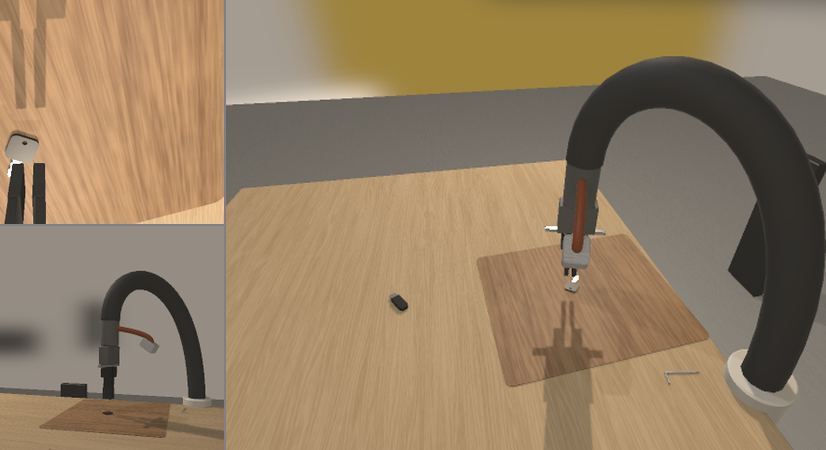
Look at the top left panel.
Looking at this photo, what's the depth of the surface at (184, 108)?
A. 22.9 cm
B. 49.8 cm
A. 22.9 cm

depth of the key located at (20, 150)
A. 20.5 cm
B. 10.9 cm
A. 20.5 cm

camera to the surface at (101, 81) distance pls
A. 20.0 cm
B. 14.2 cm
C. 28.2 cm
A. 20.0 cm

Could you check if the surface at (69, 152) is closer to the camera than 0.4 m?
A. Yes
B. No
A. Yes

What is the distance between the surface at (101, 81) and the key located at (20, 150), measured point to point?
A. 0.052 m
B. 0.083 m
B. 0.083 m

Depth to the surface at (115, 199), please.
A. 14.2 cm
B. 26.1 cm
B. 26.1 cm

